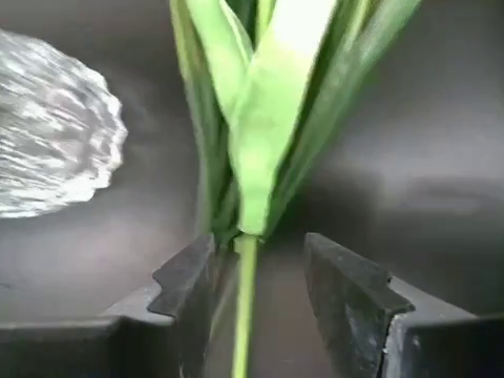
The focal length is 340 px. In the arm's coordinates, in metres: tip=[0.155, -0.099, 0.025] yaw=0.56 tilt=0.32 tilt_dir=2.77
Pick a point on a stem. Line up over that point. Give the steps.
Stem: at (247, 242)
Where the gripper would land: (271, 234)
Offset right in the image ≈ -0.010 m
Offset up in the image ≈ -0.005 m
Image right, in the arm's axes = (cos(yaw), sin(yaw)) = (cos(0.56), sin(0.56)) = (0.847, 0.531)
Image up, in the arm's axes = (-sin(yaw), cos(yaw)) = (-0.531, 0.847)
Move = offset right * image right + offset up * image up = -0.010 * (0.847, 0.531) + (-0.005) * (-0.531, 0.847) = (-0.006, -0.010) m
Target = tip + move = (0.155, -0.099) + (-0.006, -0.010) = (0.149, -0.109) m
Length of the move = sqrt((-0.006)^2 + (-0.010)^2) = 0.012 m
Lined up before the move (within 0.02 m)? 0.012 < 0.02, so yes
